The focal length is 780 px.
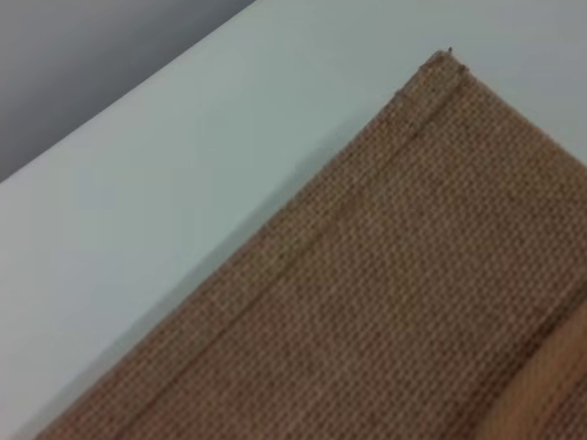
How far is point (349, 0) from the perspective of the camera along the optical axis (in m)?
0.381

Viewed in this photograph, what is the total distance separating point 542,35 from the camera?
0.357 m

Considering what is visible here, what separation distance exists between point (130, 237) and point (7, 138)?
8.2 cm

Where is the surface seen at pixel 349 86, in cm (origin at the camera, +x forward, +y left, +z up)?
(34.4, -2.4, 5.9)

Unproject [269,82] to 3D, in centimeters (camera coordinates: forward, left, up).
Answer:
(34.2, 1.0, 6.0)

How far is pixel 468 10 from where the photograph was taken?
0.374 meters

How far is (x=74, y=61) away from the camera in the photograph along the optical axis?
0.340m

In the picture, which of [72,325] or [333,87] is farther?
[333,87]

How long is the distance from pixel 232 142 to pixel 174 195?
3.5 centimetres

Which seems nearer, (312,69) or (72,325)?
(72,325)

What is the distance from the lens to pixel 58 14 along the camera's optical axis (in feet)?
1.046

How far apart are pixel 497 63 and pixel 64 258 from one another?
20.3 centimetres

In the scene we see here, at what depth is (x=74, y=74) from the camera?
344 millimetres

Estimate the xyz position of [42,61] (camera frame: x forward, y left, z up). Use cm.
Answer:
(32.5, 10.6, 6.7)

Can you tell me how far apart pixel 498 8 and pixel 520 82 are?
1.94 inches

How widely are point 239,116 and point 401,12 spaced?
103mm

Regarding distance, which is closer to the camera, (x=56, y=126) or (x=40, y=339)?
(x=40, y=339)

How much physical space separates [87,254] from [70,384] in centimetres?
5.1

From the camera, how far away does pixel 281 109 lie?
0.333 metres

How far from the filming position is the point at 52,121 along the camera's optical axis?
34.9 centimetres

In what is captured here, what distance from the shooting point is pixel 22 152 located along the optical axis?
344mm
